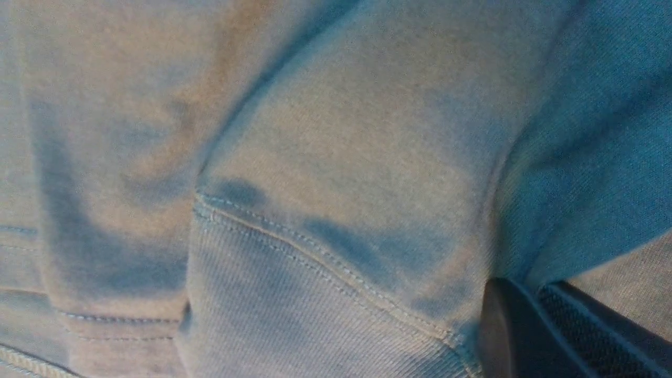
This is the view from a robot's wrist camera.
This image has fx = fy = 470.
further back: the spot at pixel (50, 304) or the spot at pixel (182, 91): The spot at pixel (50, 304).
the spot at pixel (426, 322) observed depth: 13.0 cm.
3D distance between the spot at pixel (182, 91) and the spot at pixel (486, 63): 8.0 cm.
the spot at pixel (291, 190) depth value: 13.0 cm.
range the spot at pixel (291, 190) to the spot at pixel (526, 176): 6.1 cm.
